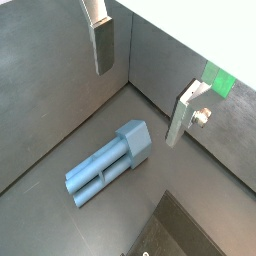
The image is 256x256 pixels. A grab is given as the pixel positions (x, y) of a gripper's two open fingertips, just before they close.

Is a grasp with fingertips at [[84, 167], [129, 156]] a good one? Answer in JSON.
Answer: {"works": false, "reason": "too_narrow"}

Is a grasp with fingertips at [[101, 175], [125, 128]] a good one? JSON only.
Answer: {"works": false, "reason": "too_narrow"}

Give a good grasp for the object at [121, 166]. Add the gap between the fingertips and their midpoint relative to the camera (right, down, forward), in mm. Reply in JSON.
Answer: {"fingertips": [[104, 137], [110, 191]], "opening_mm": 83, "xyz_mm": [-33, 46, 288]}

